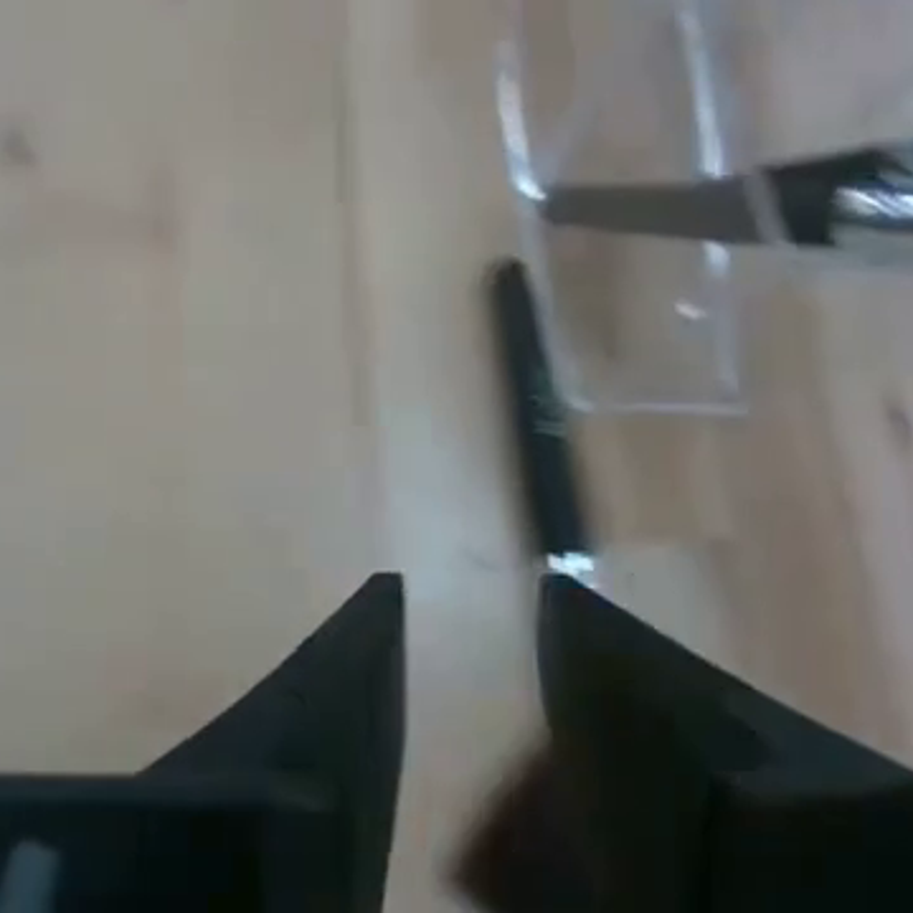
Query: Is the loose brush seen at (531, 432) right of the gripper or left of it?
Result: Hmm, right.
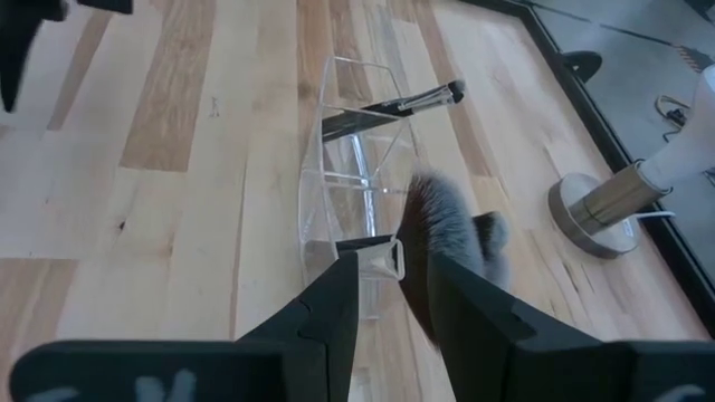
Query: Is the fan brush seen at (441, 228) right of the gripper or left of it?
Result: Hmm, right.
